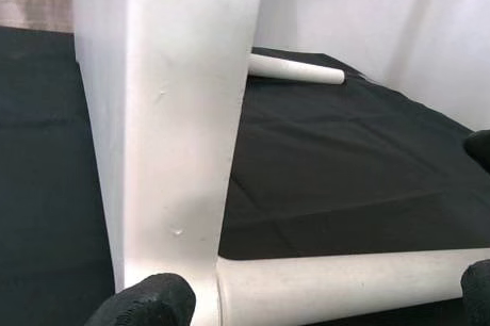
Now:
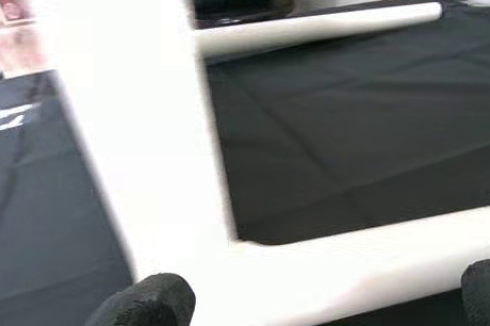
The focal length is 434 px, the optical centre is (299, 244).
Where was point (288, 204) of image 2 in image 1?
hidden
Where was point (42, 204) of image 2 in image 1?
out of view
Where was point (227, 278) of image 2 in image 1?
[205, 284]
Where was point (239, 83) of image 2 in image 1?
hidden
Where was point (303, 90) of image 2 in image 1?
hidden
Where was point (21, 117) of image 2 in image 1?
out of view
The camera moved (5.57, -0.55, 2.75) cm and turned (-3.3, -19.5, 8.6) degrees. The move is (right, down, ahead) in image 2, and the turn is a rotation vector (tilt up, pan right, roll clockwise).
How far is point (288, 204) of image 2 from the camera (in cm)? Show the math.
Same point in image 1: hidden, so can't triangulate
Estimated depth ≈ 28.4 cm
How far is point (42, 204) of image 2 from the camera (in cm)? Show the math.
Same point in image 1: out of view, so can't triangulate
Estimated depth ≈ 31.7 cm
